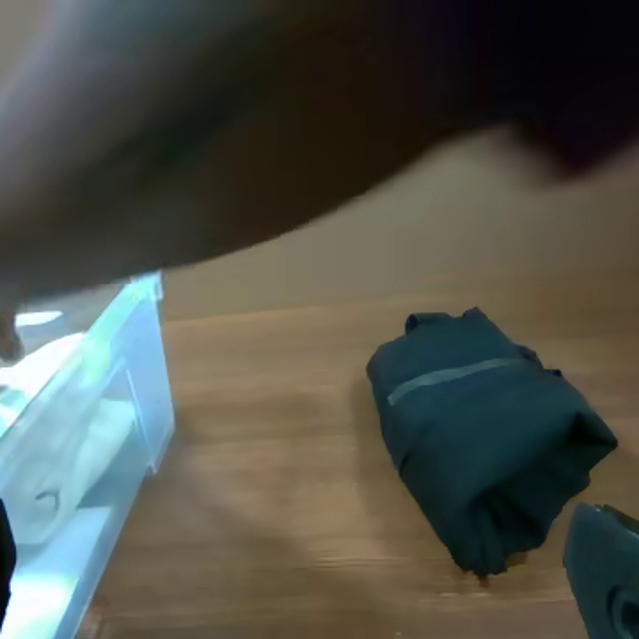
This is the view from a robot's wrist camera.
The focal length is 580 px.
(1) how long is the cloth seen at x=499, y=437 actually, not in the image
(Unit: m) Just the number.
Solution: 0.155
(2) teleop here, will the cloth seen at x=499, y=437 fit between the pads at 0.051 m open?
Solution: Nope.
